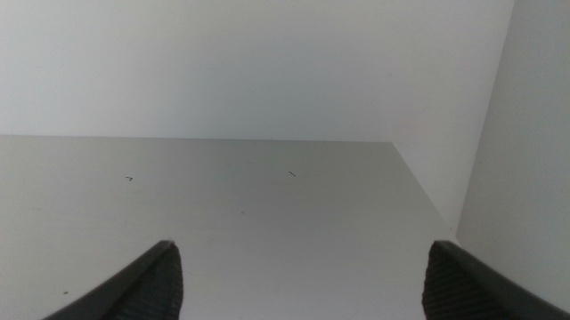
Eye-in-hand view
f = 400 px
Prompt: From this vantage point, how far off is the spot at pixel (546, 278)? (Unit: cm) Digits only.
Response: 50.5

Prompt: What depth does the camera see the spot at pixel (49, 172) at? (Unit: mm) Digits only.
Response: 542

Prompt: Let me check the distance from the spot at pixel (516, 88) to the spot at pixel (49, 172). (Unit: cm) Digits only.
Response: 65.3

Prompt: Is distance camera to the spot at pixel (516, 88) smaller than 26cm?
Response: no

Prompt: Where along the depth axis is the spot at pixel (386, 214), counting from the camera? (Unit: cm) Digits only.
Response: 46.8

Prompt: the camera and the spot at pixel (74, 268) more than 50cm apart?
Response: no

